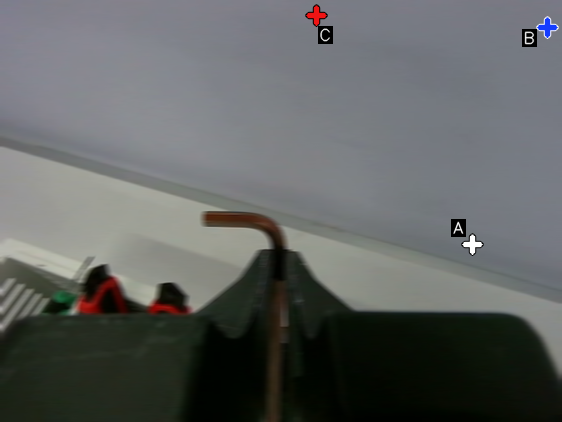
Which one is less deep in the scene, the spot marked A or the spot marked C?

The spot marked C

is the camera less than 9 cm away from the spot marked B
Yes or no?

No

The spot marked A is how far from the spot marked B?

~25.1 cm

